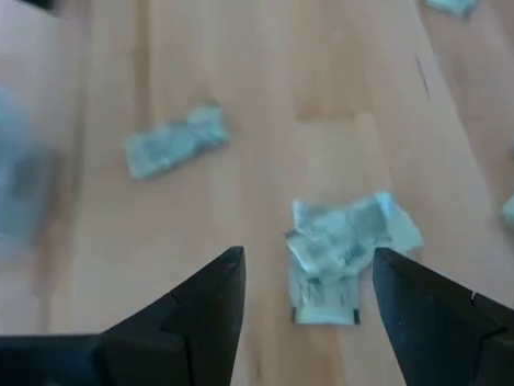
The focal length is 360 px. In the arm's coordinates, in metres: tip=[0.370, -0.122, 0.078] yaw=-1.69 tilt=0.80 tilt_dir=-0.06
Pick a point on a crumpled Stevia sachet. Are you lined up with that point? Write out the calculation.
Crumpled Stevia sachet: pixel (346, 247)
Going straight down, the gripper lands at: (307, 298)
Error right in the picture ≈ 0.018 m
Error up in the picture ≈ 0.022 m
Picture right, in the arm's axes = (cos(yaw), sin(yaw)) = (cos(-1.69), sin(-1.69)) = (-0.119, -0.993)
Picture up, in the arm's axes = (-sin(yaw), cos(yaw)) = (0.993, -0.119)
Move = error right * picture right + error up * picture up = 0.018 * (-0.119, -0.993) + 0.022 * (0.993, -0.119) = (0.020, -0.020) m
Target = tip + move = (0.370, -0.122) + (0.020, -0.020) = (0.390, -0.142) m
Length of the move = sqrt(0.020^2 + (-0.020)^2) = 0.028 m
Lined up (within 0.02 m)? 0.028 >= 0.02, so no
